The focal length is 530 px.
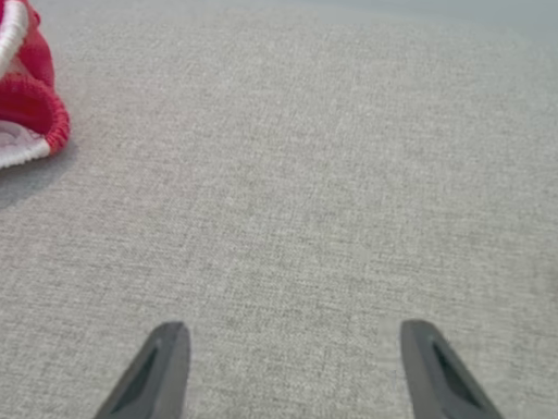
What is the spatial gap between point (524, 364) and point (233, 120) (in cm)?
15.1

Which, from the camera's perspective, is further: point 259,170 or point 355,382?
point 259,170

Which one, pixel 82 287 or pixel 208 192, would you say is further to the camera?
pixel 208 192

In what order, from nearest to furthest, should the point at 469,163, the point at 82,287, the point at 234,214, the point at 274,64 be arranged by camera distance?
the point at 82,287 → the point at 234,214 → the point at 469,163 → the point at 274,64

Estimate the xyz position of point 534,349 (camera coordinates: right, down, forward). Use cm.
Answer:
(7.2, 3.9, 14.0)

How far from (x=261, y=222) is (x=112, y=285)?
0.171 ft

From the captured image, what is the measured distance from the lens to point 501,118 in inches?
9.26

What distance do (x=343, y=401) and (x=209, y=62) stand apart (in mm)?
200

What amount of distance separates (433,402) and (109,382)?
0.294 feet

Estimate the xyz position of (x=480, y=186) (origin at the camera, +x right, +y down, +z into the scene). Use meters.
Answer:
(0.075, -0.008, 0.196)

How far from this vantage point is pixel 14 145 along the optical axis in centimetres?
20.1

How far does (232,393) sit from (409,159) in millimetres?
120

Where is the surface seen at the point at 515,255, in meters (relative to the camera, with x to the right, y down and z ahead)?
(0.077, 0.015, 0.168)

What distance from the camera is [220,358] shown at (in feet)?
0.461

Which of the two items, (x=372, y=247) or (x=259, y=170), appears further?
(x=259, y=170)

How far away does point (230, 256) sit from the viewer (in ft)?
0.558

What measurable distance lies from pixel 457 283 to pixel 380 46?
18.1cm

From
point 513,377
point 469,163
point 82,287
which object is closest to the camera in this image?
point 513,377

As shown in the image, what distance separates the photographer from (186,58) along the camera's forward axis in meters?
0.286

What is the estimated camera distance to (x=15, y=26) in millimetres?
174

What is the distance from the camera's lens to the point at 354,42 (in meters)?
0.308

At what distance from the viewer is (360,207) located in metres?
0.187

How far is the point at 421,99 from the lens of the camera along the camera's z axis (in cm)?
24.8
